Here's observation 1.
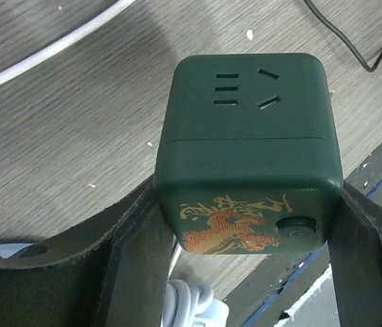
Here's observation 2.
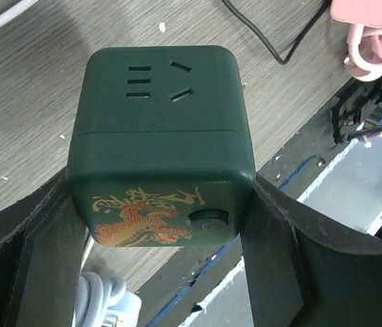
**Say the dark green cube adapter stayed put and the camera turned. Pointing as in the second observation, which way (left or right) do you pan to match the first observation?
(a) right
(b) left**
b

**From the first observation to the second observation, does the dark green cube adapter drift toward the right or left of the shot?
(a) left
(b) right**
a

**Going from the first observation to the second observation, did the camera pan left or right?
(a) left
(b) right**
b

